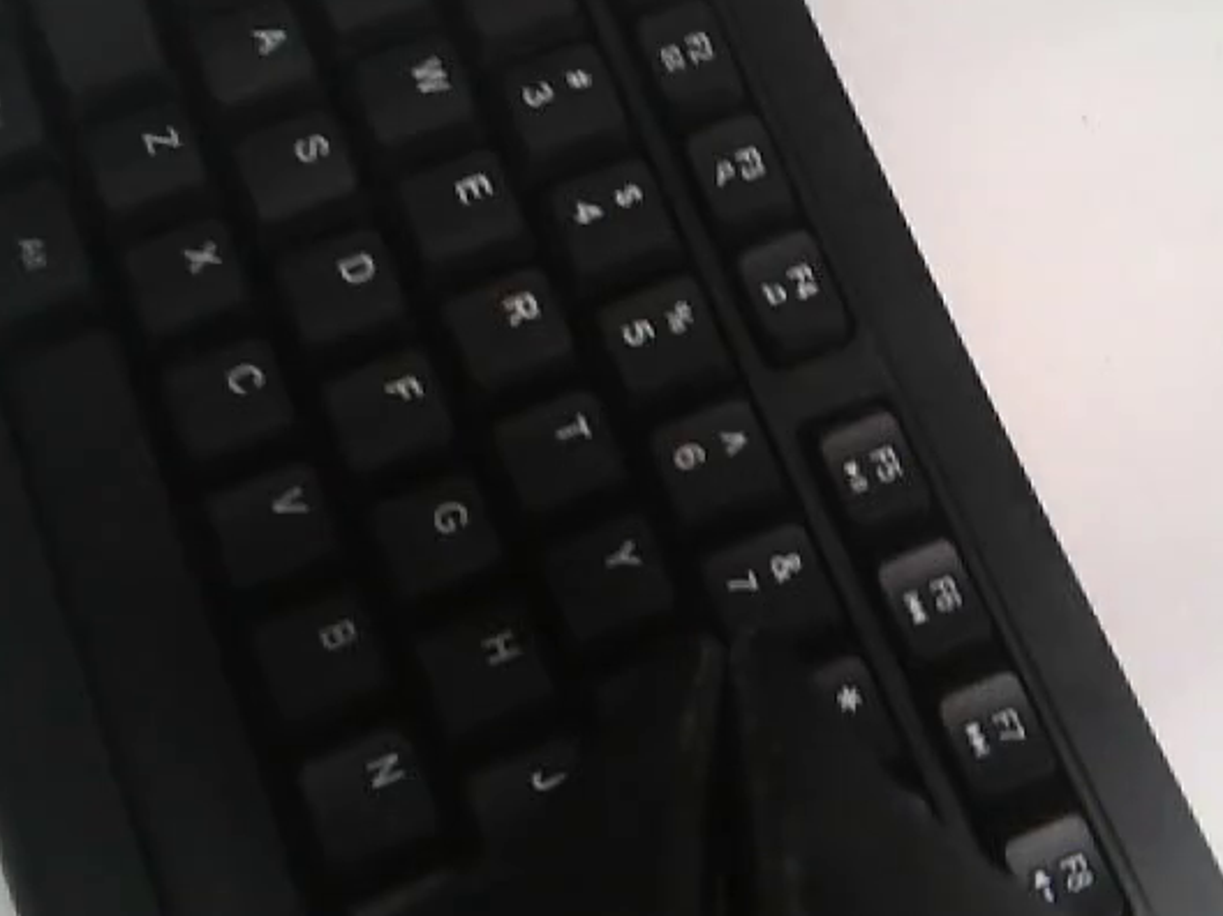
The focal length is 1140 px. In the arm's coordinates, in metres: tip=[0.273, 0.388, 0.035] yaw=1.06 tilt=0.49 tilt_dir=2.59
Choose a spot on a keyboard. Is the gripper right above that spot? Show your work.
Keyboard: at (389, 297)
Where the gripper would land: (713, 748)
Gap right in the picture ≈ -0.046 m
Gap up in the picture ≈ 0.059 m
Picture right, in the arm's axes = (cos(yaw), sin(yaw)) = (cos(1.06), sin(1.06)) = (0.489, 0.872)
Picture up, in the arm's axes = (-sin(yaw), cos(yaw)) = (-0.872, 0.489)
Move = gap right * picture right + gap up * picture up = -0.046 * (0.489, 0.872) + 0.059 * (-0.872, 0.489) = (-0.074, -0.011) m
Goal = tip + move = (0.273, 0.388) + (-0.074, -0.011) = (0.199, 0.377) m
Length of the move = sqrt((-0.074)^2 + (-0.011)^2) = 0.075 m
Lined up (within 0.02 m)? 0.075 >= 0.02, so no
